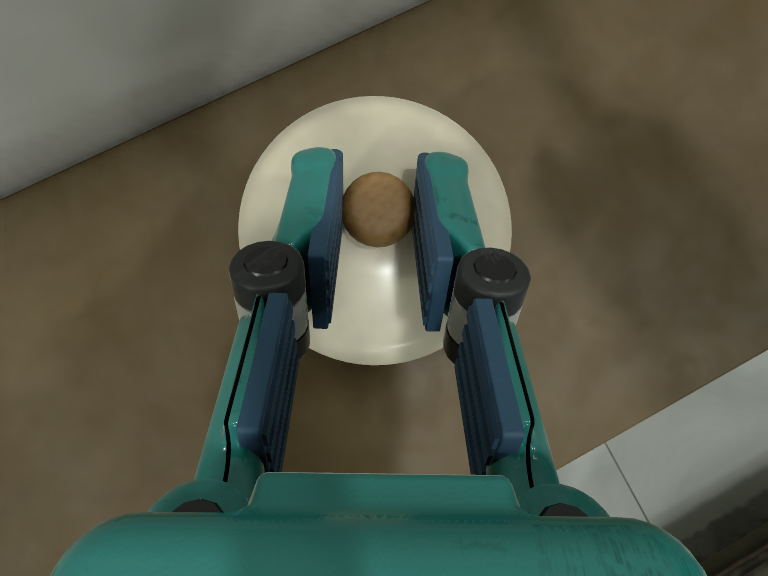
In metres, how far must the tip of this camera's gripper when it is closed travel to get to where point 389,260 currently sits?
0.02

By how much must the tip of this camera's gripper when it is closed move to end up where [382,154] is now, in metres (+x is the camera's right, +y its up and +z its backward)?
(0.001, 0.024, -0.026)

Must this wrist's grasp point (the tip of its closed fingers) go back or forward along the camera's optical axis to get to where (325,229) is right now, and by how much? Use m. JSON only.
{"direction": "back", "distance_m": 0.023}

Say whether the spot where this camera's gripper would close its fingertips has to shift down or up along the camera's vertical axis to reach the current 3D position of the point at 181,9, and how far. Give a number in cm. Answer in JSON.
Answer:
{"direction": "up", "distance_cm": 8.6}

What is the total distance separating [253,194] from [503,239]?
81 mm

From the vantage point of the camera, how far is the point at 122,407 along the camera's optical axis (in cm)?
23.7

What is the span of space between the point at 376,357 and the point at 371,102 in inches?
3.26

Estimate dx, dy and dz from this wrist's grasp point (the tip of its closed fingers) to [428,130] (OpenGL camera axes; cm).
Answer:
(1.6, 3.3, -3.0)

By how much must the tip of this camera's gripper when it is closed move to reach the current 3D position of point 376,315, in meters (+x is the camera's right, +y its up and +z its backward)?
(-0.001, -0.027, -0.022)

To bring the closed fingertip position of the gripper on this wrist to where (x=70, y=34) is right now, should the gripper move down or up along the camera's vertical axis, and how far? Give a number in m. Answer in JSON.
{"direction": "up", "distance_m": 0.070}

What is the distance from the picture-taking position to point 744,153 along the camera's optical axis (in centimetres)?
26.4

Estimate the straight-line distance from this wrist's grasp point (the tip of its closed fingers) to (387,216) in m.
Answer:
0.005

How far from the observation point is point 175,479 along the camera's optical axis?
23.5cm

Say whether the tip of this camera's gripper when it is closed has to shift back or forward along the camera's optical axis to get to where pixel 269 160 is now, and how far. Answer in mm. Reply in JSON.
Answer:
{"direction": "forward", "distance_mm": 28}

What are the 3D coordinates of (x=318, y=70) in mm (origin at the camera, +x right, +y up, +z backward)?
(-33, 110, -258)

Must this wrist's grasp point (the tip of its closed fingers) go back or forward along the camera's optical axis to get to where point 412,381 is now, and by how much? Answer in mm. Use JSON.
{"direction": "forward", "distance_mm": 109}

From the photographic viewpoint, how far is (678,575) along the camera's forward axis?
5.2 cm

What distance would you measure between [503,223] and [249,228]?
81mm

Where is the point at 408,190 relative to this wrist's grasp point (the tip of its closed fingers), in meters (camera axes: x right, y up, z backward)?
(0.008, 0.009, -0.007)

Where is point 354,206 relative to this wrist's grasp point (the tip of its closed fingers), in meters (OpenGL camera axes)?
(-0.007, 0.004, -0.005)
